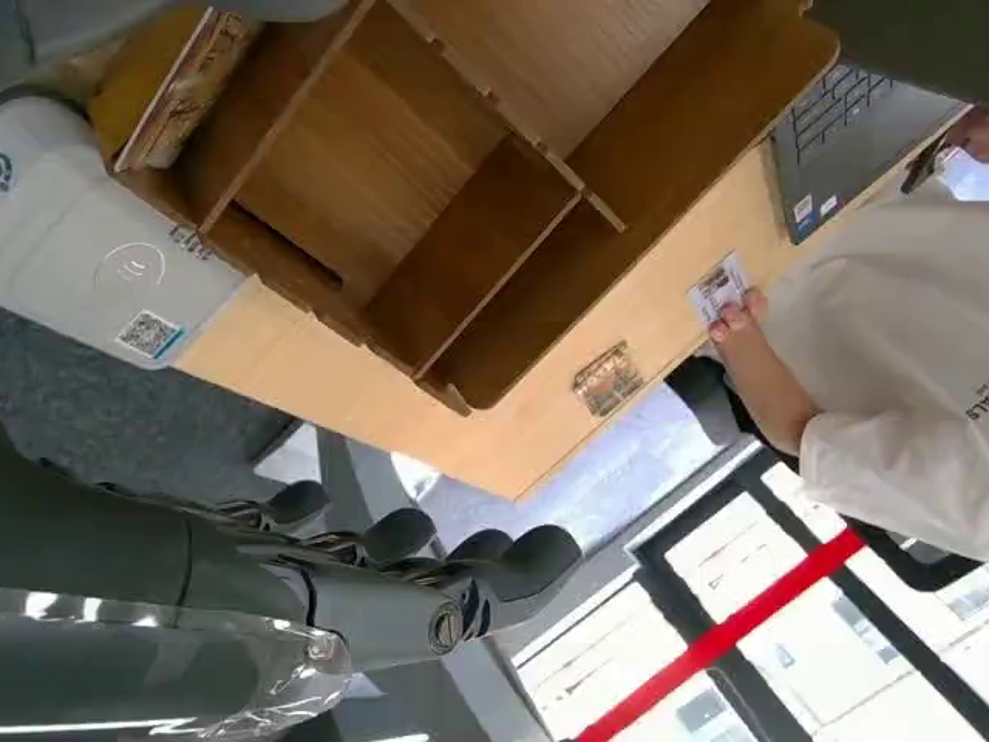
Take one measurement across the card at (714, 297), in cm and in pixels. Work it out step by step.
True span ≈ 5.3 cm
Endpoints: (697, 315), (742, 270)
Span in the image = √((742 - 697)² + (315 - 270)²) = 64 px
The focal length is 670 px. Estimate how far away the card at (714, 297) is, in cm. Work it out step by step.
Depth = focal length · true span / span in the image = 670 · 5.3 / 64 = 55.5 cm
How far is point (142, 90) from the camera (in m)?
0.23
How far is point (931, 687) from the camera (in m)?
2.69
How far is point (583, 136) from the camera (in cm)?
28.6
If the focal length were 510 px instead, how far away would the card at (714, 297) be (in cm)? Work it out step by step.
Depth = focal length · true span / span in the image = 510 · 5.3 / 64 = 42.2 cm
